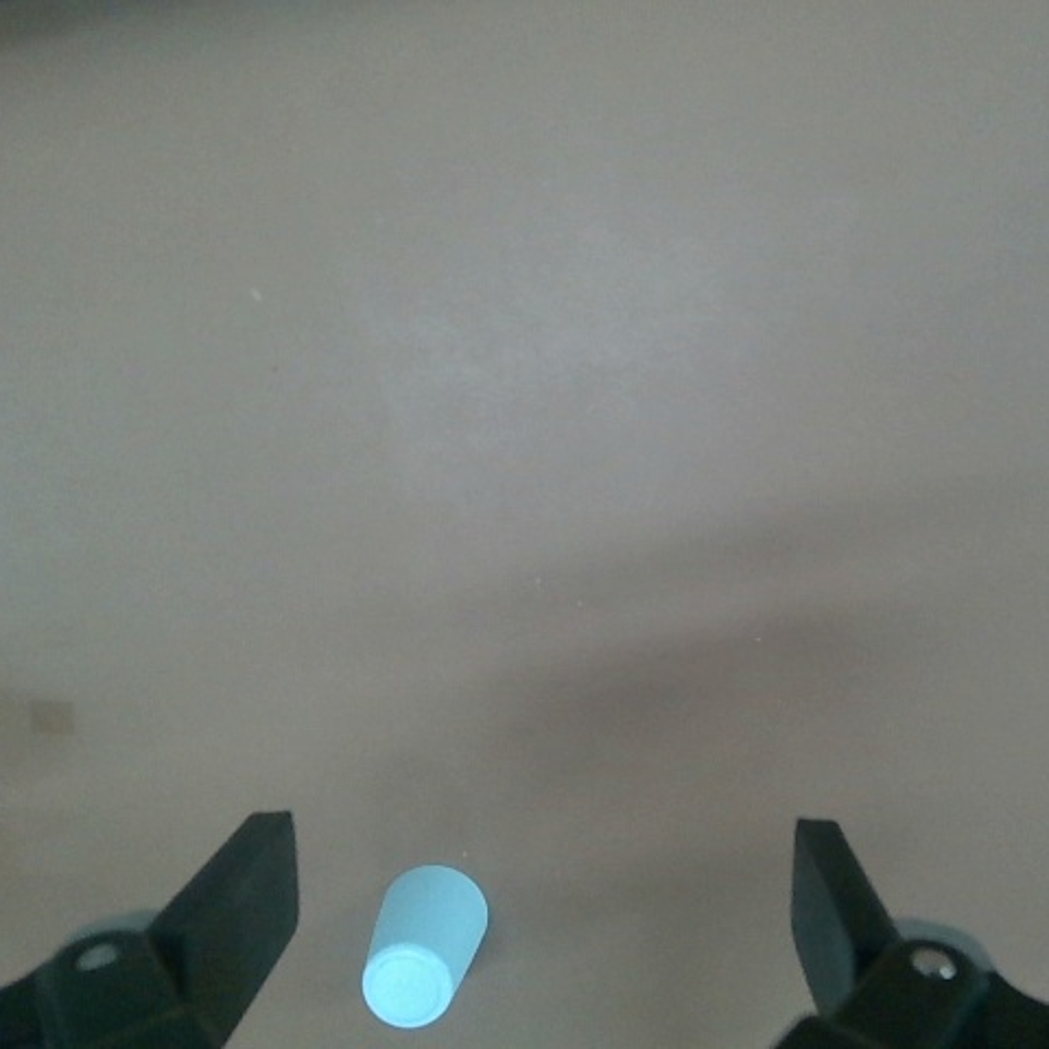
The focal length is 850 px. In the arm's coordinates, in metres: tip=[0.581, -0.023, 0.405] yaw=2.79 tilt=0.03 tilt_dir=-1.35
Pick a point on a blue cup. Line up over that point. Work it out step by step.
Blue cup: at (431, 927)
Going straight down, the gripper lands at: (598, 563)
Offset right in the image ≈ -0.106 m
Offset up in the image ≈ -0.223 m
Image right, in the arm's axes = (cos(yaw), sin(yaw)) = (cos(2.79), sin(2.79)) = (-0.939, 0.344)
Image up, in the arm's axes = (-sin(yaw), cos(yaw)) = (-0.344, -0.939)
Move = offset right * image right + offset up * image up = -0.106 * (-0.939, 0.344) + (-0.223) * (-0.344, -0.939) = (0.176, 0.173) m
Target = tip + move = (0.581, -0.023) + (0.176, 0.173) = (0.757, 0.150) m
Length of the move = sqrt(0.176^2 + 0.173^2) = 0.247 m
Lined up before moving (within 0.02 m)? 0.247 >= 0.02, so no
